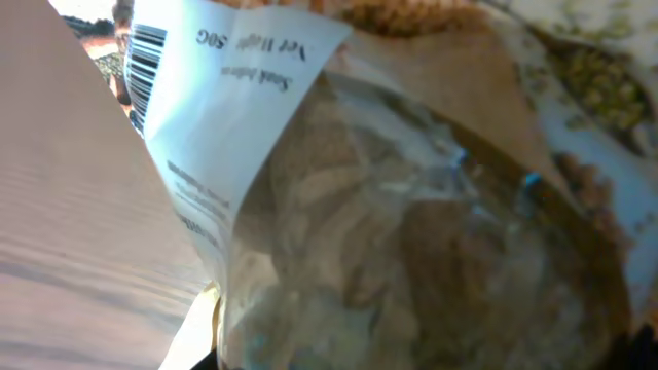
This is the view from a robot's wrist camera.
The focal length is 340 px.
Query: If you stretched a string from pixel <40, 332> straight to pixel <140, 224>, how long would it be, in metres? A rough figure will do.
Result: 0.12 m.
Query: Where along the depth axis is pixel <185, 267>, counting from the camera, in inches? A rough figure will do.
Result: 9 in.
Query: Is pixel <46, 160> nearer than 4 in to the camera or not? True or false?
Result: False.
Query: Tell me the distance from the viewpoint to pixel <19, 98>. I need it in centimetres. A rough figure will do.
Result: 22 cm.
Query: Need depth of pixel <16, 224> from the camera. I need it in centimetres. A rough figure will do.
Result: 23 cm.
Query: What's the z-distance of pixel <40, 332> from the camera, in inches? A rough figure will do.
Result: 10 in.
